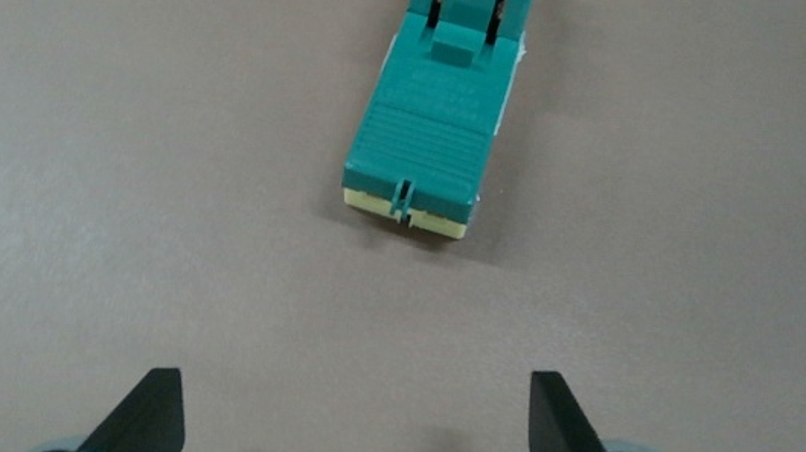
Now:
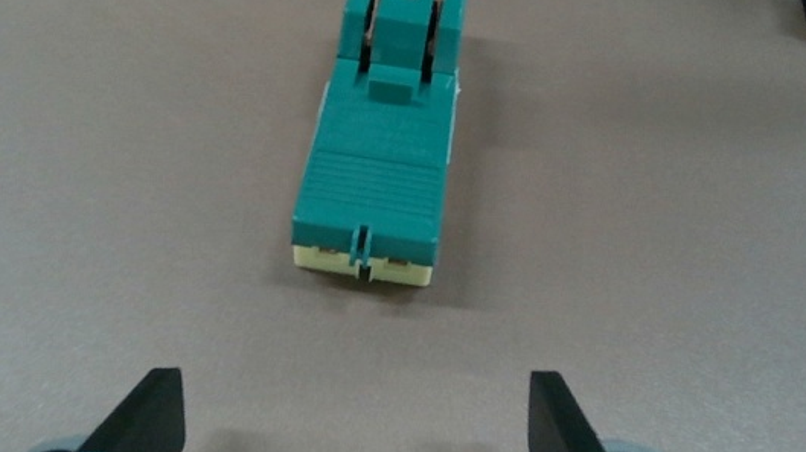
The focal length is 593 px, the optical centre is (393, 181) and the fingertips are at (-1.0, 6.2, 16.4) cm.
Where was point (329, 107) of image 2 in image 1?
[393, 61]
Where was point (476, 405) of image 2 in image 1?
[487, 351]
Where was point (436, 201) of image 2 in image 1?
[479, 166]
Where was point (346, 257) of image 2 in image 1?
[389, 205]
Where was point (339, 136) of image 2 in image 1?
[397, 91]
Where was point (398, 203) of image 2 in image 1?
[442, 163]
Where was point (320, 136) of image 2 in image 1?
[380, 89]
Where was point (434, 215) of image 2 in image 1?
[475, 179]
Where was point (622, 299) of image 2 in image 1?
[647, 274]
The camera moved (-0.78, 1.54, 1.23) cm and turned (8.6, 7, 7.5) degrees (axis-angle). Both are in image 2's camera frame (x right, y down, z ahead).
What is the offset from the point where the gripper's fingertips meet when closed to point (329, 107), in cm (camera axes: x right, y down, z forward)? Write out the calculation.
Match in image 1: (393, 61)
Lens distortion: small
Without the rotation = (393, 61) rotated by (-8.6, -7, -7.5) degrees = (311, 157)
Disparity in y = 157 - 107 = 50 px
Pixels from centre = 157 - 181 = -24 px
Depth = (focal length * move down - pixels from centre * move ahead) / disparity = (593 * 1.54 - (-24) * 1.23) / 50 = (913.22 - (-29.52)) / 50 = 942.74 / 50 = 18.9 cm
Right of the camera = (x - centre x) * depth / focal length = (329 - 393) * 18.9 / 593 = -2.0 cm
Down from the camera = (y - centre y) * depth / focal length = (107 - 181) * 18.9 / 593 = -2.4 cm
From the fingertips = (right, down, depth) - fingertips = (-2.0, -2.4, 18.9) - (-1.0, 6.2, 16.4) = (-1.0, -8.6, 2.5) cm
Between the fingers? no
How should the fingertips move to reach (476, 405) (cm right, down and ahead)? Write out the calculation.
Match in image 1: (487, 351)
Lens distortion: small
Without the rotation = (487, 351) rotated by (-8.6, -7, -7.5) degrees = (445, 439)
Disparity in y = 439 - 405 = 34 px
Pixels from centre = 439 - 181 = 258 px
Depth = (focal length * move down - pixels from centre * move ahead) / disparity = (593 * 1.54 - 258 * 1.23) / 34 = (913.22 - 317.34) / 34 = 595.88 / 34 = 17.5 cm
Right of the camera = (x - centre x) * depth / focal length = (476 - 393) * 17.5 / 593 = 2.4 cm
Down from the camera = (y - centre y) * depth / focal length = (405 - 181) * 17.5 / 593 = 6.6 cm
From the fingertips = (right, down, depth) - fingertips = (2.4, 6.6, 17.5) - (-1.0, 6.2, 16.4) = (3.4, 0.4, 1.1) cm
Between the fingers? maybe
